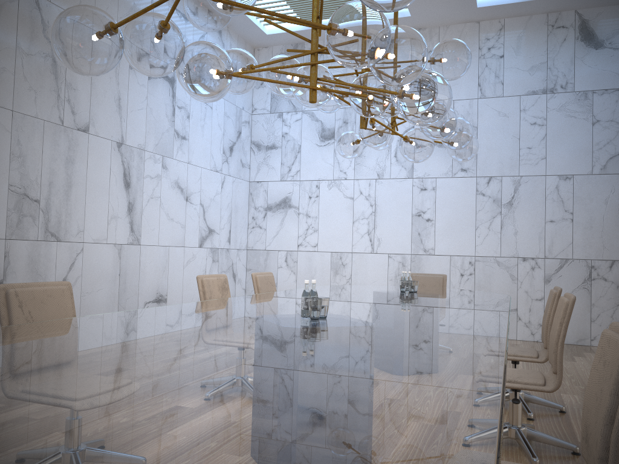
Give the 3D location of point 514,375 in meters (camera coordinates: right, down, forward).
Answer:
(1.32, 0.92, 3.45)

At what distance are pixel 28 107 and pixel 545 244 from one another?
23.1ft

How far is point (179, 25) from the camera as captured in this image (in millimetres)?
7748

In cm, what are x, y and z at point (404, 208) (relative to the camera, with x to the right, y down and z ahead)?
(157, -38, 882)

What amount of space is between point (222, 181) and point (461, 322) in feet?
21.3

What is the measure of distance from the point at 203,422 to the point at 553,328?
303cm

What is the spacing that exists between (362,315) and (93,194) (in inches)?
165

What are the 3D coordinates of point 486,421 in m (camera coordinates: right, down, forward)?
(0.39, 0.42, 1.20)

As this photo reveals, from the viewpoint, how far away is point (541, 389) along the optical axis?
322 cm

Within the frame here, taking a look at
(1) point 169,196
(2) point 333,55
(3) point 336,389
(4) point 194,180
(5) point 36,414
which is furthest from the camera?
(4) point 194,180

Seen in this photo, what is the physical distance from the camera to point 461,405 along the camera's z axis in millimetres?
1324

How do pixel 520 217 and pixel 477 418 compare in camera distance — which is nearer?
pixel 477 418

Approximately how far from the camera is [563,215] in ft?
26.2

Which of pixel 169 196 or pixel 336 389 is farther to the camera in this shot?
pixel 169 196

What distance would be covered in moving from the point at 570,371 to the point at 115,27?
572 cm

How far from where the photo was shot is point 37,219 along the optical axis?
216 inches

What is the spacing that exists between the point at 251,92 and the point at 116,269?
4.67 meters

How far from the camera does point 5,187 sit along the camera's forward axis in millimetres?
5137

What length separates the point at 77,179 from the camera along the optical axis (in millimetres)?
5988

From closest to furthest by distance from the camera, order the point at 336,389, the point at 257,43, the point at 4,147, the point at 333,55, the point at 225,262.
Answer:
the point at 336,389
the point at 333,55
the point at 4,147
the point at 225,262
the point at 257,43

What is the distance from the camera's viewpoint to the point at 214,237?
8755mm

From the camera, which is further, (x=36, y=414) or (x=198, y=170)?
(x=198, y=170)

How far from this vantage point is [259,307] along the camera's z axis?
3.56 m
